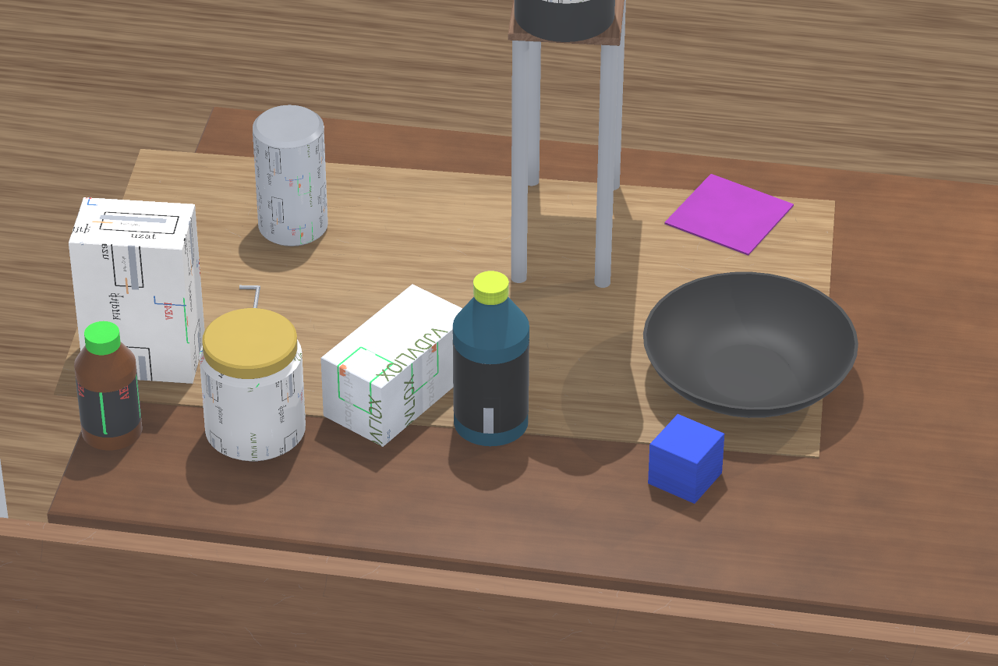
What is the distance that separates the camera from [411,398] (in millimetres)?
2705

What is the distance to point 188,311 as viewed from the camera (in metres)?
2.716

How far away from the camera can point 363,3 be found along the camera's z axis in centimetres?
470.5

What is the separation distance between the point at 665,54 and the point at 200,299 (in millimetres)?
1935

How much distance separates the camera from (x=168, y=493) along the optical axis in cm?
265.6

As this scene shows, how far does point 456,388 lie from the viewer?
268.3 centimetres

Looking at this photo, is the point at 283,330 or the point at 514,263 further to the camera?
the point at 514,263

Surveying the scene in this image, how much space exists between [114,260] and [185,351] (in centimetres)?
11.3

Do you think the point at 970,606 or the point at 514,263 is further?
the point at 514,263

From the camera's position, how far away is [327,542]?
261.0cm

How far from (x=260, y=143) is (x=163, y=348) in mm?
231

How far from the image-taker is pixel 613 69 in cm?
271.3

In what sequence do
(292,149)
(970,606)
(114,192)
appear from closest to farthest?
(970,606) < (292,149) < (114,192)

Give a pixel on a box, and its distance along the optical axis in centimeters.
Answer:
(141, 281), 269.3 centimeters

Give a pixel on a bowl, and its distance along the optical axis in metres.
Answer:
[750,343], 2.802 metres

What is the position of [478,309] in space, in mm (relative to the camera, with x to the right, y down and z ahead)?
(-18, -20, 2629)

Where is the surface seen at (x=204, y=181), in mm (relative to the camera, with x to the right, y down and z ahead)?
(-285, -147, 2994)

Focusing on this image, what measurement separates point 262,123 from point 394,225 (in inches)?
6.72

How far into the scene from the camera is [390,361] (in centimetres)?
268.2
